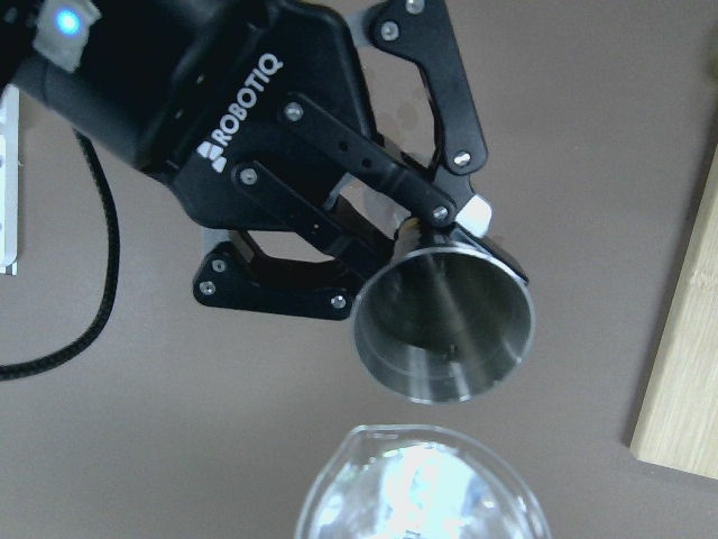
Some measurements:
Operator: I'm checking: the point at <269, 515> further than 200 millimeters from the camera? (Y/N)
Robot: Y
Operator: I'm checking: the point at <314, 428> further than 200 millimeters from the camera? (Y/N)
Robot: Y
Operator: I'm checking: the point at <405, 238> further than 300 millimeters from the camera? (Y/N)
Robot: N
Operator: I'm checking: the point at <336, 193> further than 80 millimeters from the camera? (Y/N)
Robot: Y
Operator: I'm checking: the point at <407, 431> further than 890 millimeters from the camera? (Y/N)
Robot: N
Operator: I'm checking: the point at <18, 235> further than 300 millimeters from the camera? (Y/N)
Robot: Y
